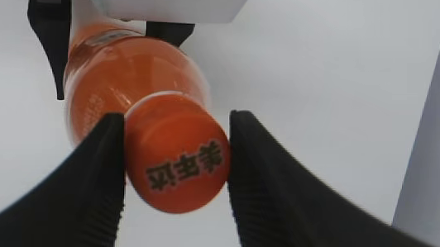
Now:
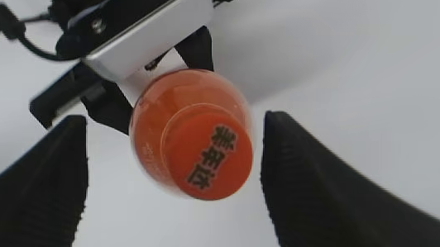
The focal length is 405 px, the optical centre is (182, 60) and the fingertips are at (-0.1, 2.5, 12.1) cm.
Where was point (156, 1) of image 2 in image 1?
out of view
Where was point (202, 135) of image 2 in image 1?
[192, 139]
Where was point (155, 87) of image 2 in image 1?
[134, 42]
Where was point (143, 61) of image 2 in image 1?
[140, 14]
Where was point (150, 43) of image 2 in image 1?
[161, 4]
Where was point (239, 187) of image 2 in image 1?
[195, 208]
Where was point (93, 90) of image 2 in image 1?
out of view
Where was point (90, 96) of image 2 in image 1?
out of view
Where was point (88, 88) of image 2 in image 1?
out of view
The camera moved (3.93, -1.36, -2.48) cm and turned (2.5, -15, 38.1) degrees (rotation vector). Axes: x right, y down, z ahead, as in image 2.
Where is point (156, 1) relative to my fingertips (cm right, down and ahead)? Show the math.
Match in image 1: out of view, so can't triangulate
Depth ≈ 20.1 cm
Right of the camera = (x - centre x) × depth / focal length = (156 - 182) × 20.1 / 405 = -1.3 cm
Down from the camera = (y - centre y) × depth / focal length = (1 - 60) × 20.1 / 405 = -2.9 cm
Offset = (right, down, depth) - fingertips = (-1.3, -2.9, 20.1) - (-0.1, 2.5, 12.1) = (-1.2, -5.4, 8.0) cm
If I closed now, would that point be between the fingertips? no
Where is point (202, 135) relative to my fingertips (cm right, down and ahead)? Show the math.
Match in image 1: (192, 139)
Lens distortion: small
Corrected for the turn = (192, 139) rotated by (-2.5, 15, -38.1) degrees = (351, 101)
Disparity in x = 351 - 202 = 149 px
Pixels from centre = 351 - 182 = 169 px
Depth = (focal length × move right - pixels from centre × move ahead) / disparity = (405 × 3.93 - 169 × (-2.48)) / 149 = (1591.65 - (-419.12)) / 149 = 2010.77 / 149 = 13.5 cm
Right of the camera = (x - centre x) × depth / focal length = (202 - 182) × 13.5 / 405 = 0.7 cm
Down from the camera = (y - centre y) × depth / focal length = (135 - 60) × 13.5 / 405 = 2.5 cm
Offset = (right, down, depth) - fingertips = (0.7, 2.5, 13.5) - (-0.1, 2.5, 12.1) = (0.8, 0.0, 1.4) cm
If I closed now, would that point be between the fingertips? maybe
